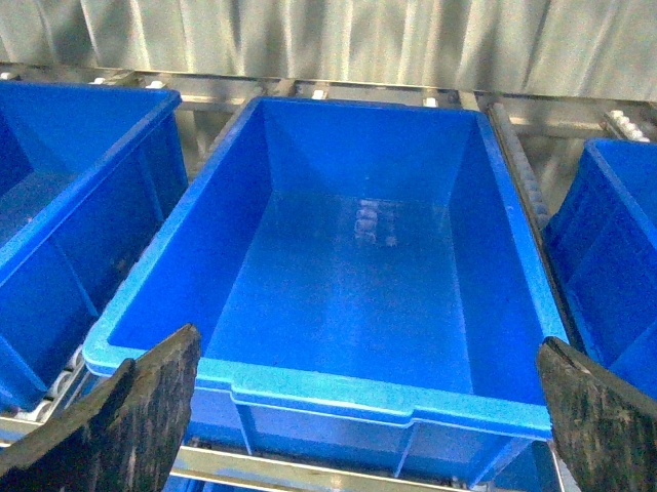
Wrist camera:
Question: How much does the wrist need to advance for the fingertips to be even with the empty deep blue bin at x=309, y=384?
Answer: 4.3 in

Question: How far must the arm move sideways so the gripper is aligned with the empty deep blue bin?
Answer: Left by 0.8 in

